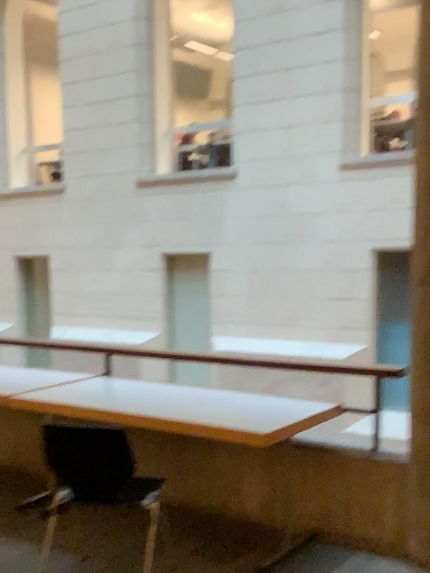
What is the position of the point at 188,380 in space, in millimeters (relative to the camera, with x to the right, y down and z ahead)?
(-164, 587, 4767)

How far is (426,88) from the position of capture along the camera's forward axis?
362 cm

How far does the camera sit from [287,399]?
4.23 metres

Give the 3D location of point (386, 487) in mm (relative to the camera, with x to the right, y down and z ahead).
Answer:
(859, 1011, 3896)

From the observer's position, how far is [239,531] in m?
4.25

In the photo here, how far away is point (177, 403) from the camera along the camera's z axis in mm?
4104

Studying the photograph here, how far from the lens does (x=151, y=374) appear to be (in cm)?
491

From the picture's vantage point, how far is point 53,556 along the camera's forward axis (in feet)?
12.6

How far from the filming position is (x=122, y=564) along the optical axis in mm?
3783

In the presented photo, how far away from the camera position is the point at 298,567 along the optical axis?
3.78 metres

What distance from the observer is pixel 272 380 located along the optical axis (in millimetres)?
4869
